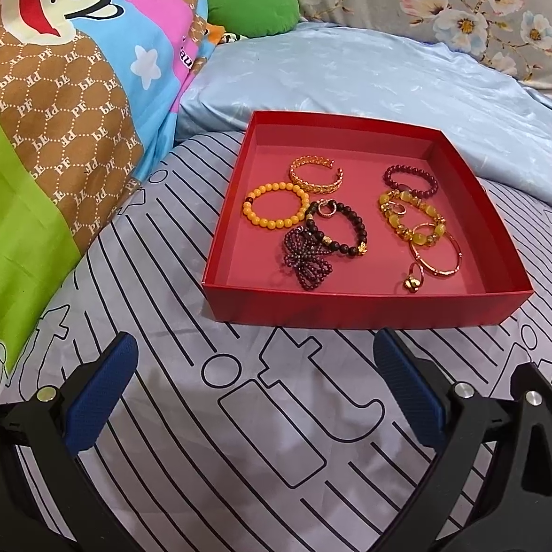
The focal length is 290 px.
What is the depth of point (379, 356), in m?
0.100
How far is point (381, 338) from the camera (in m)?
0.099
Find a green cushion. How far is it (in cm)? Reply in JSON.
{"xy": [251, 3], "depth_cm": 64.8}
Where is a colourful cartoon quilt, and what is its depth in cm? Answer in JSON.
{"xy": [34, 69], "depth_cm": 17.8}
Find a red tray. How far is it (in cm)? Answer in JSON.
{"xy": [371, 141], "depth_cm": 31.5}
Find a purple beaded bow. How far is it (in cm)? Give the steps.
Location: (303, 252)
Endpoints: (284, 237), (324, 278)
Span in the image = √((324 − 284)² + (278 − 237)²) = 57 px
True span ≈ 4.7 cm
Distance = focal length × true span ÷ span in the image = 290 × 4.7 ÷ 57 = 23.9 cm
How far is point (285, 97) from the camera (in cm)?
36.0
